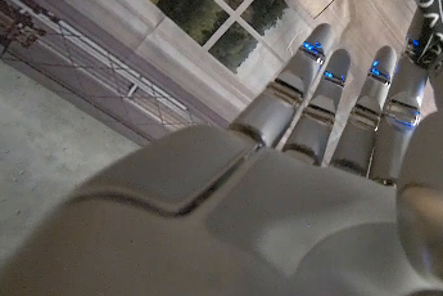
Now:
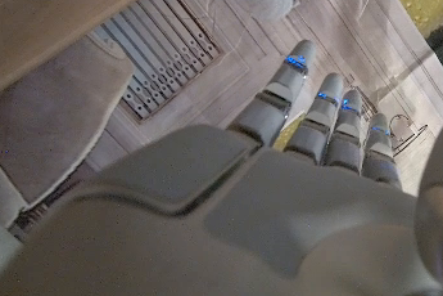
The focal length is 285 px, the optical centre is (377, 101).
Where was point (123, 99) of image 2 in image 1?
out of view
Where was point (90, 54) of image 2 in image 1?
out of view
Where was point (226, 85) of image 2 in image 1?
out of view
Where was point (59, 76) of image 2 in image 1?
out of view
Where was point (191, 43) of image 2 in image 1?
out of view
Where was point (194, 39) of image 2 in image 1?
out of view
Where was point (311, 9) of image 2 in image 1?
out of view
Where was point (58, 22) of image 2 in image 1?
out of view
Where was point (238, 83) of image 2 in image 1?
out of view
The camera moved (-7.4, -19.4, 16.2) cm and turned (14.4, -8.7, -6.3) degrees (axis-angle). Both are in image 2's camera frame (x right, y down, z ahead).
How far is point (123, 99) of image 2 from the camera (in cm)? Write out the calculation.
Match in image 1: out of view, so can't triangulate
Depth ≈ 37.3 cm
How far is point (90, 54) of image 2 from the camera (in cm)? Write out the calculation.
Match in image 1: out of view, so can't triangulate
Depth ≈ 35.6 cm
